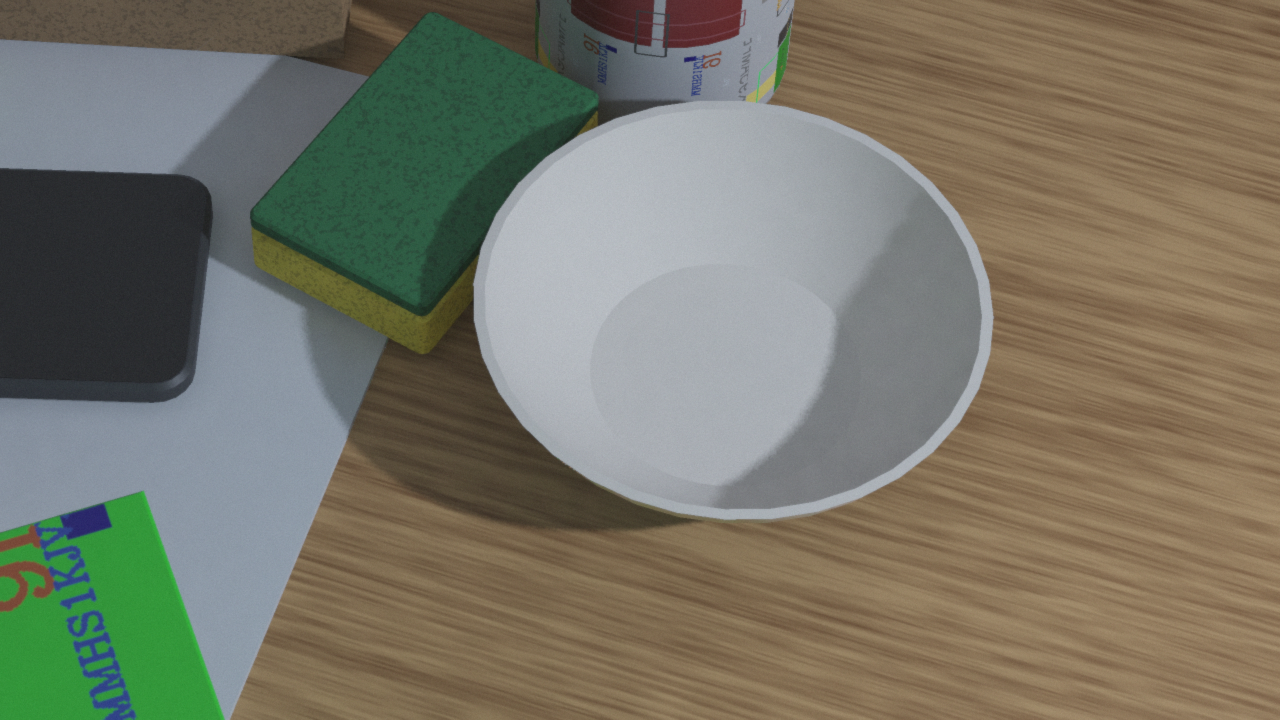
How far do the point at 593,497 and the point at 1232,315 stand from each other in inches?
7.45

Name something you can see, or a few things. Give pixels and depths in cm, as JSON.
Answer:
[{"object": "sponge", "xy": [415, 179], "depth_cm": 87.1}]

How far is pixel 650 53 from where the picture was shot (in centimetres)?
87.9

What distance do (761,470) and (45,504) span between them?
18.8 centimetres

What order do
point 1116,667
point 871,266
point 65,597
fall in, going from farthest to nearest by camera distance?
point 871,266, point 1116,667, point 65,597

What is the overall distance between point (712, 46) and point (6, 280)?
0.20 metres

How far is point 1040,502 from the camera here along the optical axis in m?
0.85

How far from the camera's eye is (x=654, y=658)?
81.7cm

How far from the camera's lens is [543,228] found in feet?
2.83

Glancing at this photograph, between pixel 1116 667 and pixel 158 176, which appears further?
pixel 158 176

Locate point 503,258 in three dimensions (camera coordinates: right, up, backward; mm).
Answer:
(-36, 27, -849)

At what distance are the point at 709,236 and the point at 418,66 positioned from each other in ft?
0.31

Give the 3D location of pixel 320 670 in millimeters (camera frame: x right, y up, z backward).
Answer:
(-81, -79, -811)

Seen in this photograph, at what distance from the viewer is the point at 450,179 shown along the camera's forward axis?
0.87 m

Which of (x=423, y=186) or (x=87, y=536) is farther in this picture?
(x=423, y=186)

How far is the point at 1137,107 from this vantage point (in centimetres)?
93.1

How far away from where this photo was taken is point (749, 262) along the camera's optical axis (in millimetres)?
886

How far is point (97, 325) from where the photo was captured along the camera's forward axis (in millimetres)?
858
